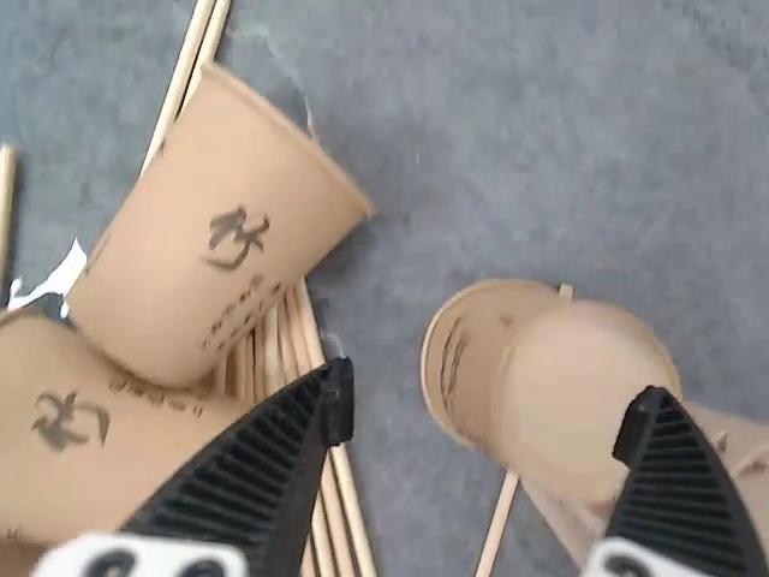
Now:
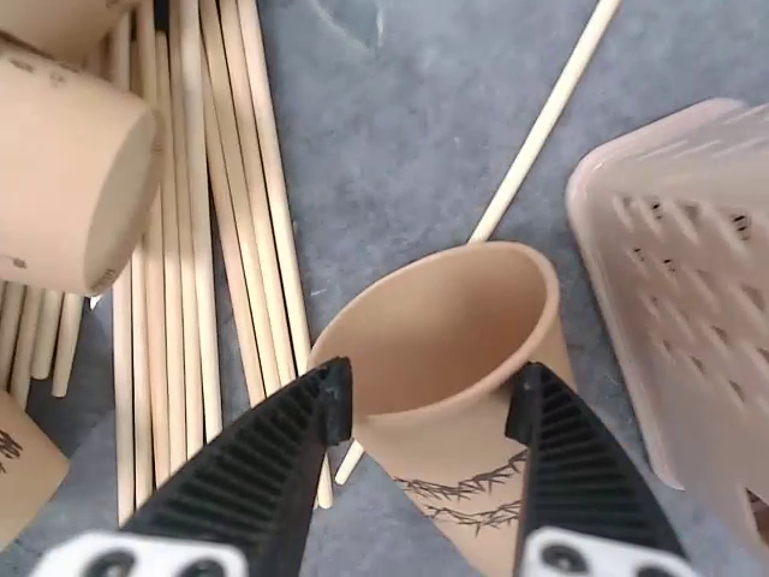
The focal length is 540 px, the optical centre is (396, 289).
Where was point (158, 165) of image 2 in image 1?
hidden
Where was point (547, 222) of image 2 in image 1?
hidden
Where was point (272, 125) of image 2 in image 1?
hidden
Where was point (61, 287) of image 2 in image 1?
hidden
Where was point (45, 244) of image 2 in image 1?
hidden
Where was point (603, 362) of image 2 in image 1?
hidden
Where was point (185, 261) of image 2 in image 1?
hidden
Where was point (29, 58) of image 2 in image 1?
[177, 394]
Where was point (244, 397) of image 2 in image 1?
out of view
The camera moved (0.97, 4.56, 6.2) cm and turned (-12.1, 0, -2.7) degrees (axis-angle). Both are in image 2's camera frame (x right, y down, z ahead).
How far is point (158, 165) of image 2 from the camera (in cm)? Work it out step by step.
Match in image 1: hidden, so can't triangulate
Depth: about 15.9 cm
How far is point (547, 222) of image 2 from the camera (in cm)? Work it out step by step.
Match in image 1: hidden, so can't triangulate
Depth: about 19.4 cm
